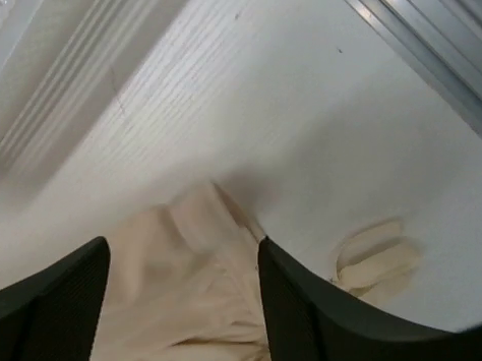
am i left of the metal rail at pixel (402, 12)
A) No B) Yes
B
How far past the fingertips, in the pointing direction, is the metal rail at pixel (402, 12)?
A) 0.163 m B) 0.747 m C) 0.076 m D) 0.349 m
A
